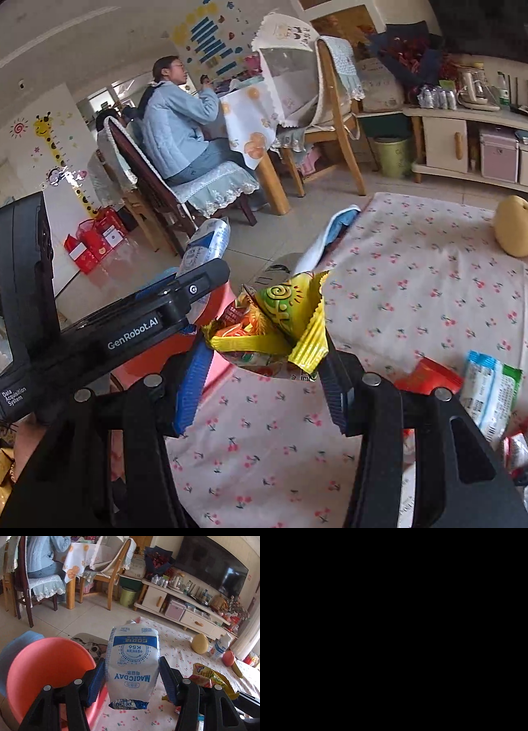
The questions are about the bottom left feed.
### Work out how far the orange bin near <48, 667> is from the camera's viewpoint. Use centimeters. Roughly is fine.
Looks like 23 centimeters.

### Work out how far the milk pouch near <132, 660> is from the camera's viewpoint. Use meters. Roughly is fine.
0.11 meters, roughly.

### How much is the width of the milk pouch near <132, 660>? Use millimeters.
About 54 millimeters, judging by the image.

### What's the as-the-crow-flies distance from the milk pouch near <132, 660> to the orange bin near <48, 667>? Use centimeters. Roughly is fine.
~27 centimeters

